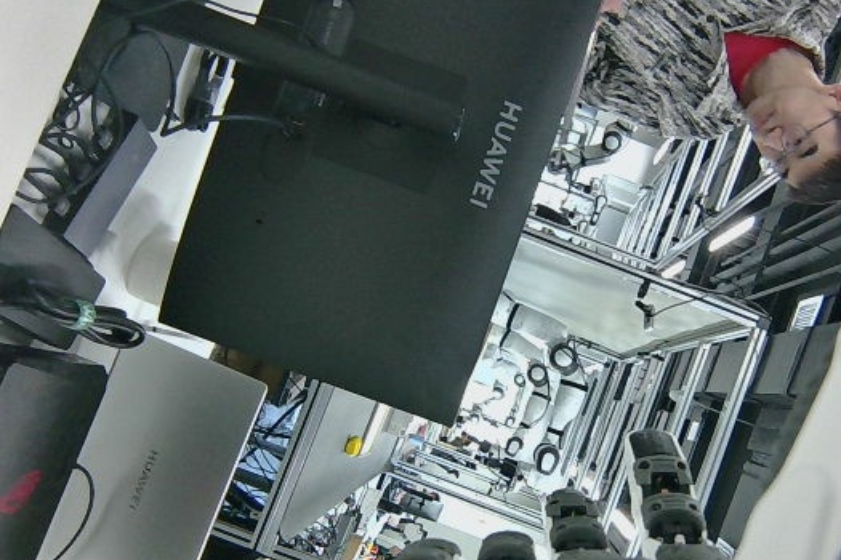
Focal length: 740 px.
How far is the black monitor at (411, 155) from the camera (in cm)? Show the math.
Physical size ≈ 31.3 cm
Edges: (233, 92), (530, 198)
Size in the image = √((530 − 233)² + (198 − 92)²) = 315 px
Depth = focal length × physical size / size in the image = 740 × 31.3 / 315 = 73.5 cm
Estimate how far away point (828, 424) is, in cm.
8.3
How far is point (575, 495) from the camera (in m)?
0.22
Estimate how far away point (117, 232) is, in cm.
81.2
